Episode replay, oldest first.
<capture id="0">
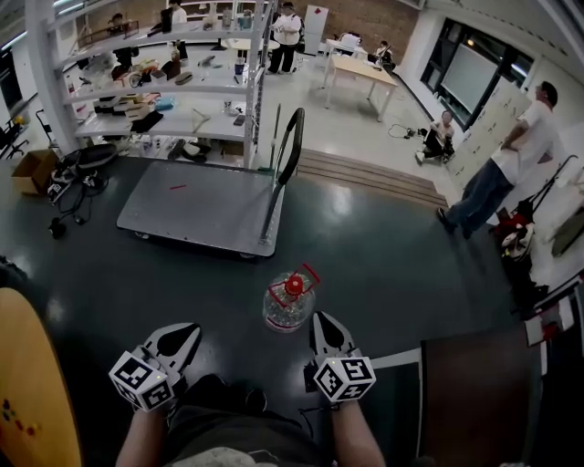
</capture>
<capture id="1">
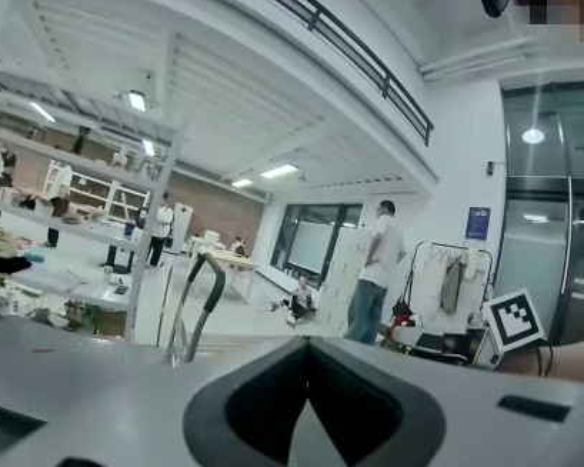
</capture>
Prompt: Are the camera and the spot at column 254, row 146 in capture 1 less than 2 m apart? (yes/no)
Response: no

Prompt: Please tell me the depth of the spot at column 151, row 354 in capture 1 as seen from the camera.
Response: 1.0 m

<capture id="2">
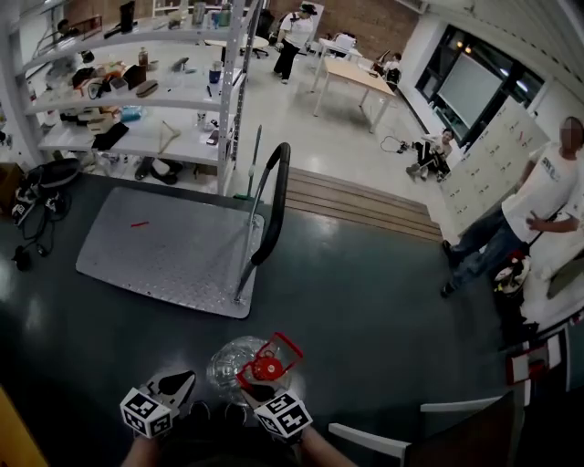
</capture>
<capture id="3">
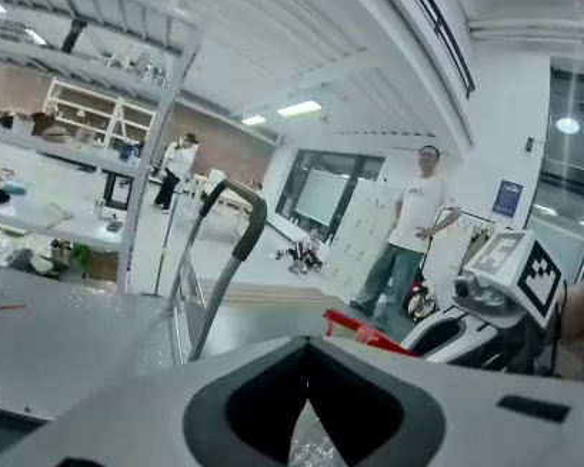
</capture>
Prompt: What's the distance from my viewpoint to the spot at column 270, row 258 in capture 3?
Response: 3.7 m

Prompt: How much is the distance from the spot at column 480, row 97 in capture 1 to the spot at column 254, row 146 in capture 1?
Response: 4.0 m

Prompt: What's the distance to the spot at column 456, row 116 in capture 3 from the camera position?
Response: 2.0 m

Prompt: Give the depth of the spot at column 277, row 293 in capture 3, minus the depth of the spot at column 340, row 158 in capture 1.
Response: -1.2 m

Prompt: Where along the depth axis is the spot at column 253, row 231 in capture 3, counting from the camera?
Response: 0.5 m

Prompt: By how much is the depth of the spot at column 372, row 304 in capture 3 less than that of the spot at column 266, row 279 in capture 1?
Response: 3.8 m

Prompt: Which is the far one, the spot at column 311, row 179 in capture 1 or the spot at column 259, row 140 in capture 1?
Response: the spot at column 311, row 179 in capture 1

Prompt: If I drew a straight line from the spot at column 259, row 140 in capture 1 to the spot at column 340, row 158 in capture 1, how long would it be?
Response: 1.4 m

